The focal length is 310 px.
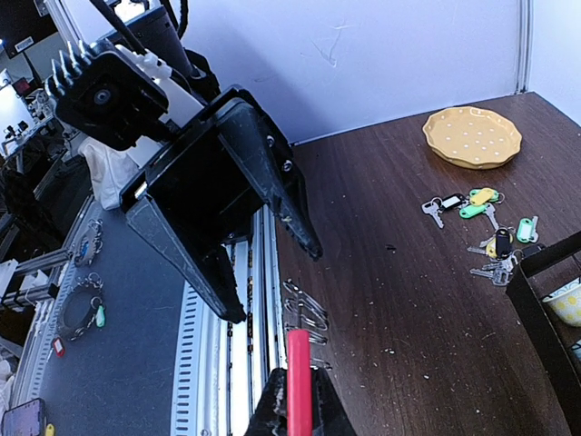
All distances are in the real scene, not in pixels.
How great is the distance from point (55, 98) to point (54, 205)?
371.1 centimetres

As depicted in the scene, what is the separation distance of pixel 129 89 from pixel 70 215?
309.5 centimetres

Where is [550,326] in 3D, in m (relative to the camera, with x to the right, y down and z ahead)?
(0.242, 0.105, 0.208)

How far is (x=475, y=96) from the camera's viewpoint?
0.670 m

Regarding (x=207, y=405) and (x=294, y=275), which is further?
(x=294, y=275)

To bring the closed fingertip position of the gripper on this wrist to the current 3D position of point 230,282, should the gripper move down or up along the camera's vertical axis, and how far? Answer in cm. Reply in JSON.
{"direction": "up", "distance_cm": 2.1}

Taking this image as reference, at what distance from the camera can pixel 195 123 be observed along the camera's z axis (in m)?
0.163

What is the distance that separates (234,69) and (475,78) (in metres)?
0.587

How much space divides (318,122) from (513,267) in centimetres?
53.2

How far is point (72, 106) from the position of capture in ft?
0.298

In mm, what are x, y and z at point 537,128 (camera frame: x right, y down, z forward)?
(512, -183, 491)

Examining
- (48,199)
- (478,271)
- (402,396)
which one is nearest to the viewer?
(402,396)

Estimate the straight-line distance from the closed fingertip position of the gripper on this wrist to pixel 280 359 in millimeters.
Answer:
284

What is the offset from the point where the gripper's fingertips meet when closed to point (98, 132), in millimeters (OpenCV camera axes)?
(-87, -91, 20)

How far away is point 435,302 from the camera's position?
341mm

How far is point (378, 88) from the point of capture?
65.9 centimetres

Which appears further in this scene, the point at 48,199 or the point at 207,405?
the point at 48,199

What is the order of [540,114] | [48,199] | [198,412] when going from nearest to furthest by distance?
[198,412] → [540,114] → [48,199]

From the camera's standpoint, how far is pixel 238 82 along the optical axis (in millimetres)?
629

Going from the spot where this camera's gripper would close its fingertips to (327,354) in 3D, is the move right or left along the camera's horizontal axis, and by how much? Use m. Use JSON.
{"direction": "right", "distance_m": 0.037}

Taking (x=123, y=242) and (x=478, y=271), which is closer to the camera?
(x=478, y=271)

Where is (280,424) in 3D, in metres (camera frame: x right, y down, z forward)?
(-0.003, 0.052, 0.065)

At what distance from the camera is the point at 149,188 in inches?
5.84

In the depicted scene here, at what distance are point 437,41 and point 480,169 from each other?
1.107ft

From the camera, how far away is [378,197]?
1.593 feet

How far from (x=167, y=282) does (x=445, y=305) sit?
1.387 ft

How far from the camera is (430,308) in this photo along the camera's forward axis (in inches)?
13.29
